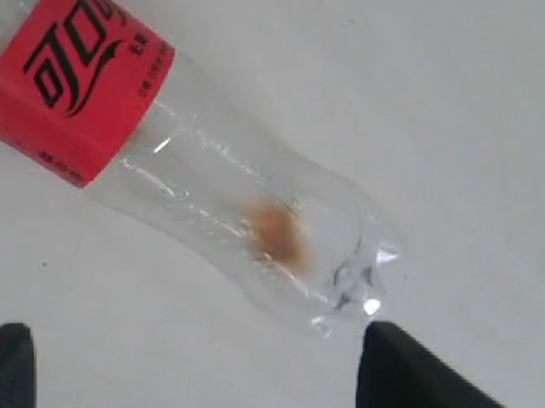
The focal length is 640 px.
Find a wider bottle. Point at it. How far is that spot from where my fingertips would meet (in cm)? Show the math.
Where the fingertips would meet: pixel (202, 366), depth: about 12.0 cm
Wider bottle: pixel (26, 50), depth: about 18.9 cm
Ahead = object depth - fingertip depth = 18.9 - 12.0 = 6.9 cm
Right of the fingertips: about -5.2 cm
Down from the fingertips: about -7.5 cm
Distance = sqrt(ahead^2 + right^2 + down^2) = sqrt(6.9^2 + (-5.2)^2 + (-7.5)^2) = 11.4 cm
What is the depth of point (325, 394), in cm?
30.5
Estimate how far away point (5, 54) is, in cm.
18.8
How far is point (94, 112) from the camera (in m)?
0.20
